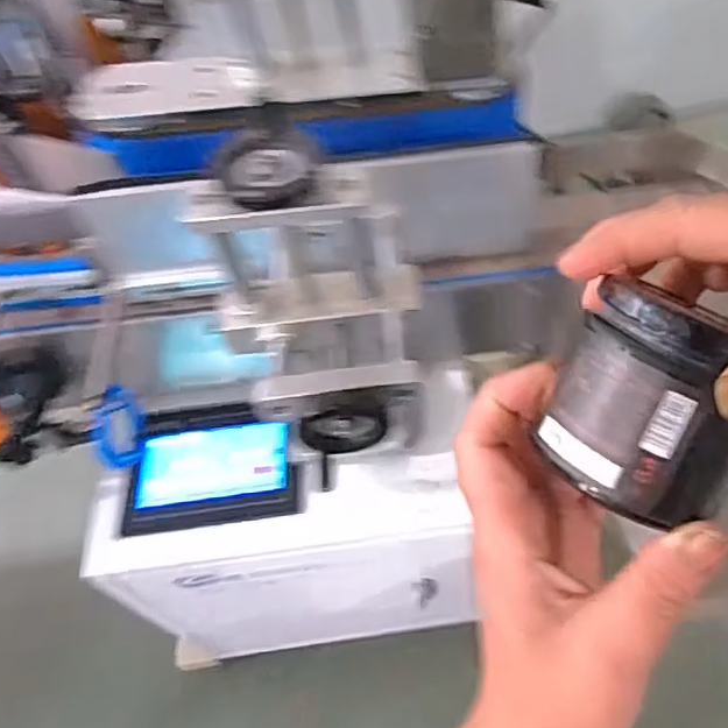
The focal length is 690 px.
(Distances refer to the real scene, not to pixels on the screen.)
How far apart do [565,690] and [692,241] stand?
140 mm

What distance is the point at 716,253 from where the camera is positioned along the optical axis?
0.193 m

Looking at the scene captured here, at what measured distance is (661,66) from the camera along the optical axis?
202.6 centimetres

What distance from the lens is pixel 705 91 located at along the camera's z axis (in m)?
2.039

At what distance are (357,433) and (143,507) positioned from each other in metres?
0.385

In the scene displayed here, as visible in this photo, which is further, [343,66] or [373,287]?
[343,66]

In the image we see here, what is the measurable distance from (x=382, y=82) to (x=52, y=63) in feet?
1.401

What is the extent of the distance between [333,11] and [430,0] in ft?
0.326

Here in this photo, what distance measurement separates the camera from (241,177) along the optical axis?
486 mm

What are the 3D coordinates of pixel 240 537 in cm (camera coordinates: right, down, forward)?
(-15.0, 21.7, 93.0)

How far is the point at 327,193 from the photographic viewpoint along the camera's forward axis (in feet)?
1.602

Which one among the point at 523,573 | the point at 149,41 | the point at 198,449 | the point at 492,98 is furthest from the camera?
the point at 149,41

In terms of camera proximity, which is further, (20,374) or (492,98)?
(20,374)

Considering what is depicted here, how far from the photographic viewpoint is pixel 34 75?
2.797 ft

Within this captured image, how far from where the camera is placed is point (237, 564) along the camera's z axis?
3.057ft

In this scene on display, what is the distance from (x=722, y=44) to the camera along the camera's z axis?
1.967 m

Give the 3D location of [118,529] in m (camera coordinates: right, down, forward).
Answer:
(-0.266, 0.180, 0.834)

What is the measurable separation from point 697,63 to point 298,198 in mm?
2063

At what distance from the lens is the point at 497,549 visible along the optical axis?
0.228 metres

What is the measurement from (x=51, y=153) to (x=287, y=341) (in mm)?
418

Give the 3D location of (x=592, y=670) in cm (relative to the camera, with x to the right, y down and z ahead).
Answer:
(6.8, 9.0, 20.4)

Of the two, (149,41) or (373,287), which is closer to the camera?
(373,287)

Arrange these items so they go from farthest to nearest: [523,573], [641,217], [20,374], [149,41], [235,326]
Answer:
[149,41]
[20,374]
[235,326]
[523,573]
[641,217]
